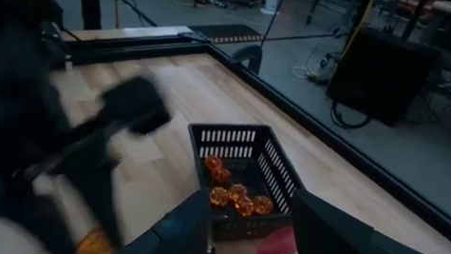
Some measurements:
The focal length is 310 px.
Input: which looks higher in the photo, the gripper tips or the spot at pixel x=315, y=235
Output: The gripper tips.
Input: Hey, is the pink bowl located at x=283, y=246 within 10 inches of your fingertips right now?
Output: Yes.
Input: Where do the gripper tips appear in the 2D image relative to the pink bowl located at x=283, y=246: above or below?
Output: Above.
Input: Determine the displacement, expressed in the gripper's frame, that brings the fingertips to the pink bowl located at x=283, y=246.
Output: Right by 2.1 inches, down by 5.6 inches, forward by 6.2 inches.
